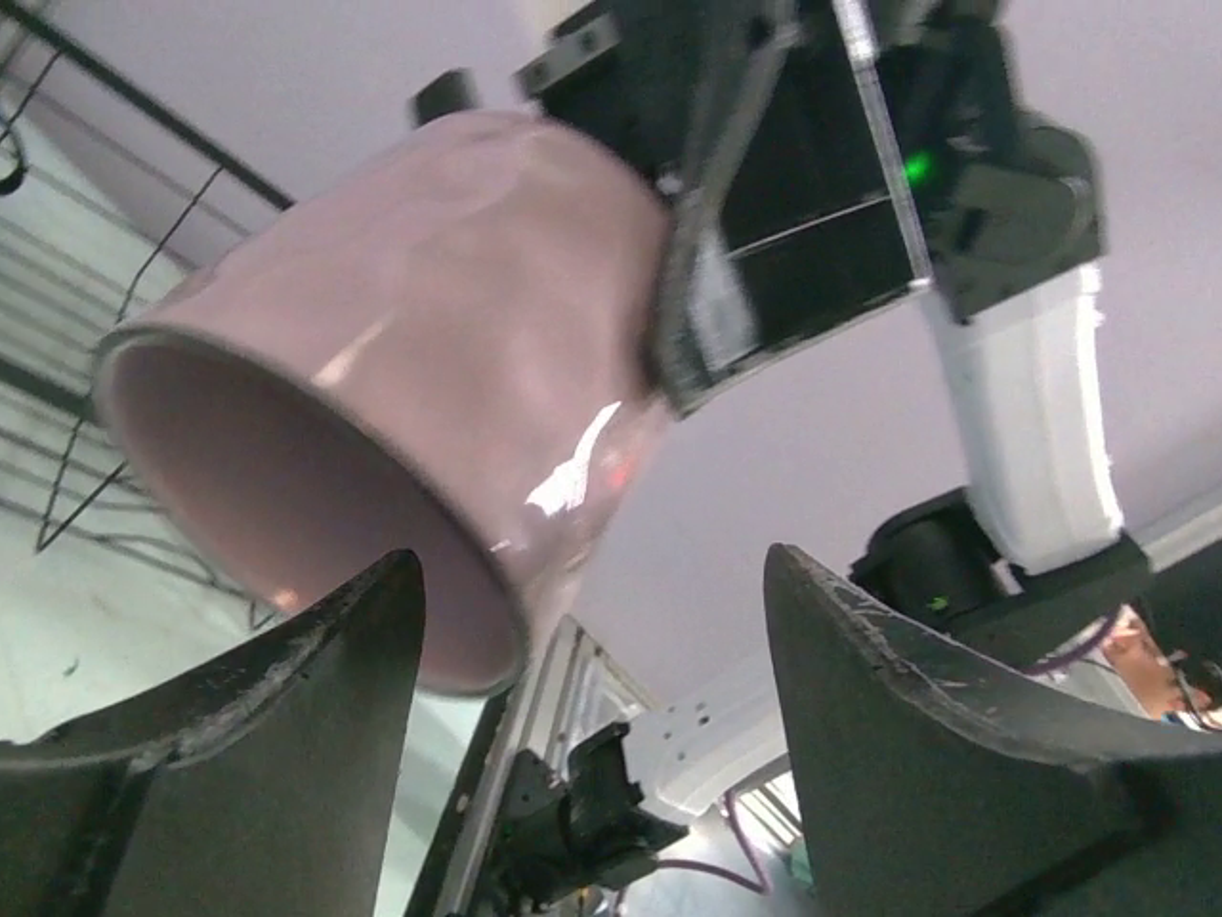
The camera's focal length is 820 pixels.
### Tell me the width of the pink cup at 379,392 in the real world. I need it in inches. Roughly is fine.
Around 3 inches across.

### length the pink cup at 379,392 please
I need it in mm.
Roughly 105 millimeters at its longest.

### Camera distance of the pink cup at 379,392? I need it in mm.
112 millimeters, roughly.

